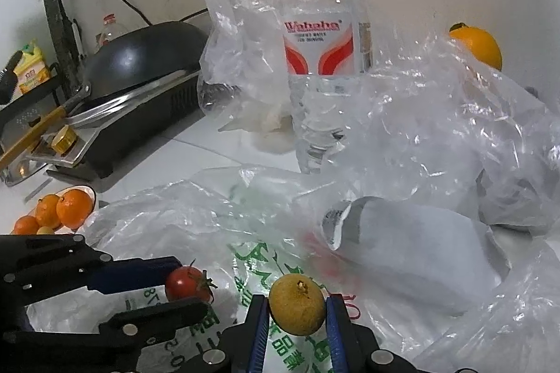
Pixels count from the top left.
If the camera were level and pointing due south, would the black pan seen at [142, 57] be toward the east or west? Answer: East.
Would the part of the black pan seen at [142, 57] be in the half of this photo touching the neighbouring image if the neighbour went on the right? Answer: No.
